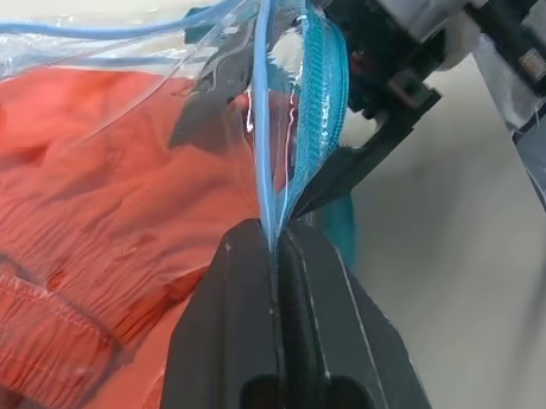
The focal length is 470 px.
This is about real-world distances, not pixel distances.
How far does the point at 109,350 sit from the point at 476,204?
0.185 m

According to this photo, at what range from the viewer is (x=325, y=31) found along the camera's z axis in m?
0.123

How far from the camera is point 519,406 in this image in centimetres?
17.3

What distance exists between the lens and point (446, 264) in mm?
209

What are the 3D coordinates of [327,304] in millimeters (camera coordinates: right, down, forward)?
(8, 14, 67)

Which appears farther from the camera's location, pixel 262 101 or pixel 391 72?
pixel 391 72

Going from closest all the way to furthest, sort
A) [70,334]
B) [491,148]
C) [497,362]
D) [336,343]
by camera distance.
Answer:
1. [336,343]
2. [70,334]
3. [497,362]
4. [491,148]

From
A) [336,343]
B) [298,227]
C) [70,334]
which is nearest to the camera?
[336,343]

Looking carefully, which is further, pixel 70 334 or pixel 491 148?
pixel 491 148

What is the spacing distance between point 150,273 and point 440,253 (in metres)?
0.136

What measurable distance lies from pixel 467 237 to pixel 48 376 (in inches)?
7.14

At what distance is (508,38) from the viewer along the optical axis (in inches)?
5.77

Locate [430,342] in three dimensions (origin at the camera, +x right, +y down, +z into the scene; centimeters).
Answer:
(6.1, 5.4, 18.6)

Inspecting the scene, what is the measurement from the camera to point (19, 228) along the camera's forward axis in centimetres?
13.9

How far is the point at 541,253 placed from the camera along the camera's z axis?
219 mm

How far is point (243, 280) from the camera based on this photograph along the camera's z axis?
69 mm

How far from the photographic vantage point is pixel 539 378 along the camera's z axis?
0.591 ft

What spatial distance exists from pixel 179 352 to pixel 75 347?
7.7 cm

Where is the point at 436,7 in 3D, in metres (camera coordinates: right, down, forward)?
(0.048, -0.058, 0.141)

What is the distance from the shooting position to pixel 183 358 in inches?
2.36

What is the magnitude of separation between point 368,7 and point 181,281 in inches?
4.18

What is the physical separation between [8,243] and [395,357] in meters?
0.119

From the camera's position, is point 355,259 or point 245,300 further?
point 355,259
